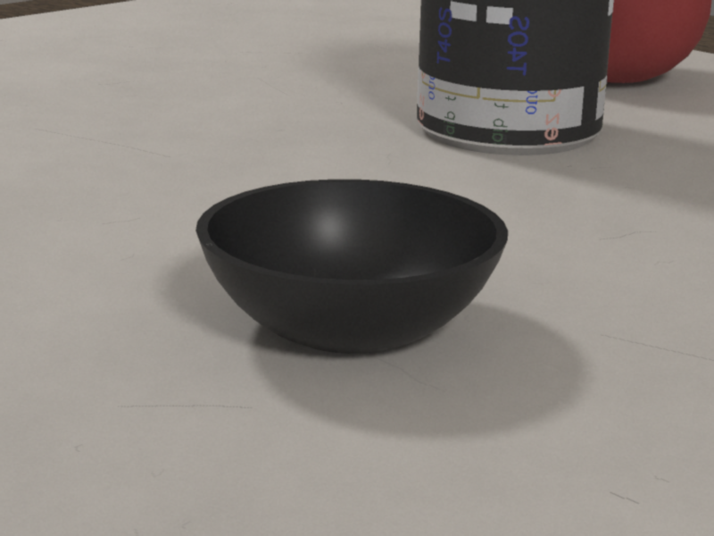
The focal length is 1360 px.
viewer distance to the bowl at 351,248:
15in
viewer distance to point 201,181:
19in
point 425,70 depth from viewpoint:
21in
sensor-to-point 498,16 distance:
20in
